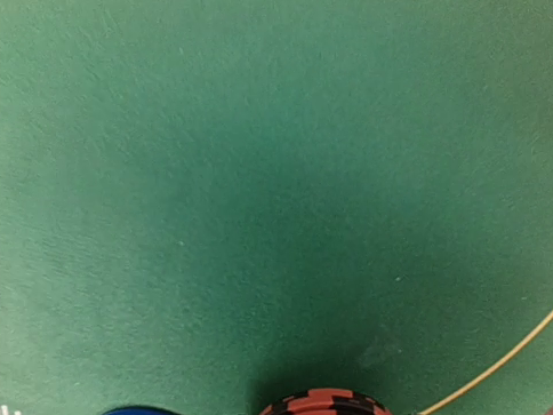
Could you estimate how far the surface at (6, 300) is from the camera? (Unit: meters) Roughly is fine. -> About 0.10 meters
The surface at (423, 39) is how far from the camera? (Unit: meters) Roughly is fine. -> About 0.09 meters
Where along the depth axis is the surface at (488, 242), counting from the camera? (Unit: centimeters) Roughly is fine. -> About 9 centimeters
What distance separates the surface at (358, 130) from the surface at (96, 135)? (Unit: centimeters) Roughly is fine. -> About 6 centimeters
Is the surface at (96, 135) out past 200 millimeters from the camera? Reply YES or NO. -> NO
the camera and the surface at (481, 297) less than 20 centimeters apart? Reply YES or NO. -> YES
